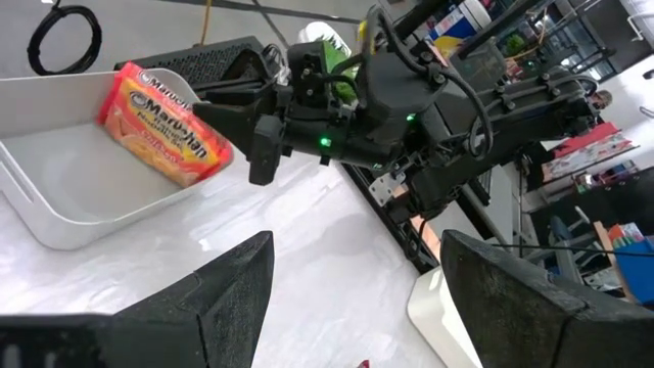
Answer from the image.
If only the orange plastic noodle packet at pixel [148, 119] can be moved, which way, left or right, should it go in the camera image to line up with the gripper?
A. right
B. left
A. right
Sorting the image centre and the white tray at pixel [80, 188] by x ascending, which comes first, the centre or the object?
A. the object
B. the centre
A. the object
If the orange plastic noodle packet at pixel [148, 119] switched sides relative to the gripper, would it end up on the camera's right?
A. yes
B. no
A. yes
